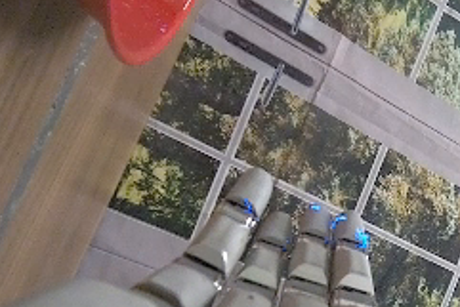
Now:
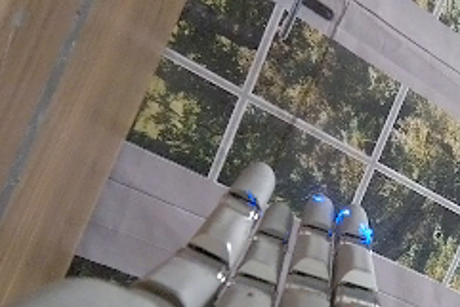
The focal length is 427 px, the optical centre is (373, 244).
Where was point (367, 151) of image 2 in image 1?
[349, 208]
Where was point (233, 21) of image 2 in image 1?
[216, 91]
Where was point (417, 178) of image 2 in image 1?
[399, 233]
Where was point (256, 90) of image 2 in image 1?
[239, 154]
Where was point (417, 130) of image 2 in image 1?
[397, 187]
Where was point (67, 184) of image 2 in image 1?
[44, 258]
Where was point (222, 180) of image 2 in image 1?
hidden
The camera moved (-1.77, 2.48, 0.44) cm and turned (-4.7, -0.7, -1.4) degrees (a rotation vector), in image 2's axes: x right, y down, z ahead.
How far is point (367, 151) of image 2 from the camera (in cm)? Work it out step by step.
Match in image 1: (349, 208)
Lens distortion: small, but non-square pixels can throw off triangulation
Depth by eye ≈ 62.8 cm
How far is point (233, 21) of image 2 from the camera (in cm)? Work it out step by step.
Match in image 1: (216, 91)
Lens distortion: small, but non-square pixels can throw off triangulation
Depth by eye ≈ 54.3 cm
